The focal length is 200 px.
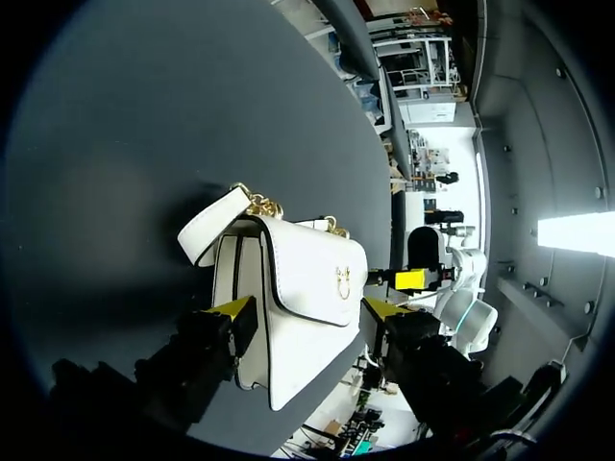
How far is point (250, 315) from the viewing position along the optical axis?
0.327ft

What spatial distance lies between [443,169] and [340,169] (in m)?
6.085

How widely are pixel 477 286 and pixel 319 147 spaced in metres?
0.448

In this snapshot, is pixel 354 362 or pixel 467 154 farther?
pixel 467 154

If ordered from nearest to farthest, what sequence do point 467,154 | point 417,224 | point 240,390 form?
point 240,390 → point 417,224 → point 467,154

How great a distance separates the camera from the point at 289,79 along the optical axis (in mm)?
206

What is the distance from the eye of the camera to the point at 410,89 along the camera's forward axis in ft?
10.739

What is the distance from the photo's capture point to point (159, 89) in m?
0.086

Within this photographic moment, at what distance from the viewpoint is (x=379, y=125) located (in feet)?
4.496

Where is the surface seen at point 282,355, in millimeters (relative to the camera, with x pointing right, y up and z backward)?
(-16, -80, -109)

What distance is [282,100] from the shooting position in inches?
7.81

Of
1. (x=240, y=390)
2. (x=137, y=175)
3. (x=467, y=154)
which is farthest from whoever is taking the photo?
(x=467, y=154)

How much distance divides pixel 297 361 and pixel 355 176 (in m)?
0.355

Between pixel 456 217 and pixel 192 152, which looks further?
pixel 456 217

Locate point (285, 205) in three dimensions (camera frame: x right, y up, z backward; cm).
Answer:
(-2.2, 2.4, -21.2)

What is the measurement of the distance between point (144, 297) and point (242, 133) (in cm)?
14.8

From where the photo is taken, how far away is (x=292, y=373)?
0.382ft

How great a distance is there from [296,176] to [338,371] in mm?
411

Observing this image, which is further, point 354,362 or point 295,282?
point 354,362

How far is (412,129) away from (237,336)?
6156mm

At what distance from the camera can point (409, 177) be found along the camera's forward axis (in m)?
2.377

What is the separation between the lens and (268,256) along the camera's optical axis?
111mm

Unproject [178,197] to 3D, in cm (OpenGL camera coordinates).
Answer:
(-8.5, 2.0, -11.4)
